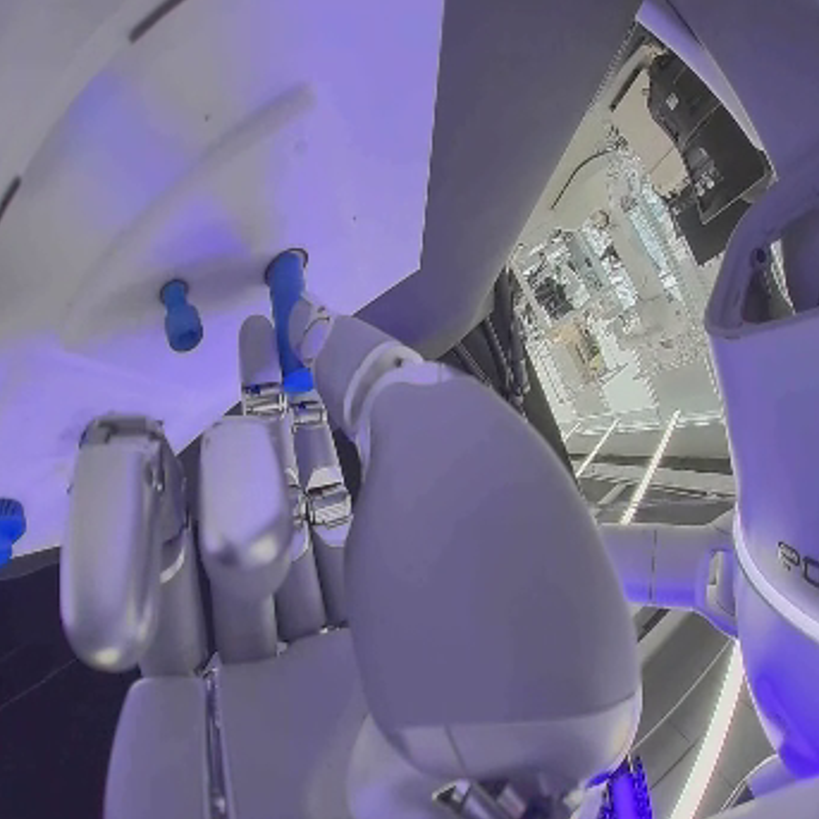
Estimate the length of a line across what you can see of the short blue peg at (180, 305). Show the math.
Real size ≈ 2.4 cm
Edges: (176, 278), (187, 351)
Size in pixels = √((187 − 176)² + (351 − 278)²) = 74 px
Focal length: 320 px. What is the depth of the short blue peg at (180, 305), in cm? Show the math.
Depth = focal length × real size ÷ size in pixels = 320 × 2.4 ÷ 74 = 10.4 cm
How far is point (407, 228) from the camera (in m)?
0.182
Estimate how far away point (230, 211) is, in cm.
9.5
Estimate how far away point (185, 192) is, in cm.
7.7
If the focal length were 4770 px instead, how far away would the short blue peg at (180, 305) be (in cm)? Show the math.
Depth = focal length × real size ÷ size in pixels = 4770 × 2.4 ÷ 74 = 154.7 cm
